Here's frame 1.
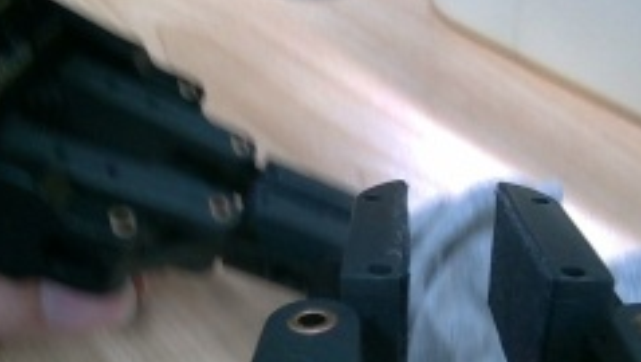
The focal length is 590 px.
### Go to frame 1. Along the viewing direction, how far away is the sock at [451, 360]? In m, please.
0.127 meters.

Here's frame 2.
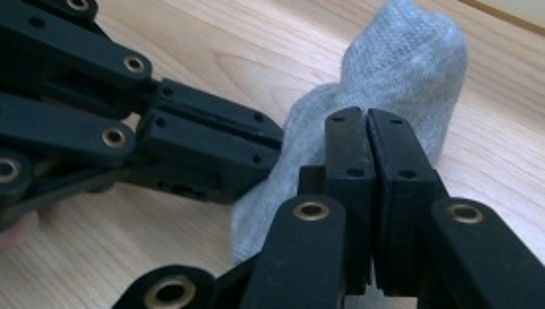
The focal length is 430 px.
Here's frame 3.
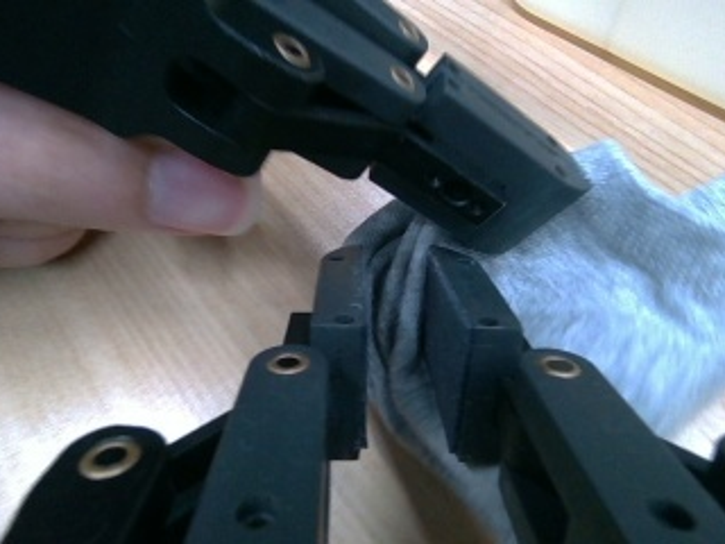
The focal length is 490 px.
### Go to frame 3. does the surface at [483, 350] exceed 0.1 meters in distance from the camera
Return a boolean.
False

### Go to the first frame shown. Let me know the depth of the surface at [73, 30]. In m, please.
0.157 meters.

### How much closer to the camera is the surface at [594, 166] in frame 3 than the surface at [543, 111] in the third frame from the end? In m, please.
0.114 meters.

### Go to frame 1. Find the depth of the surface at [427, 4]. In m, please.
0.254 meters.

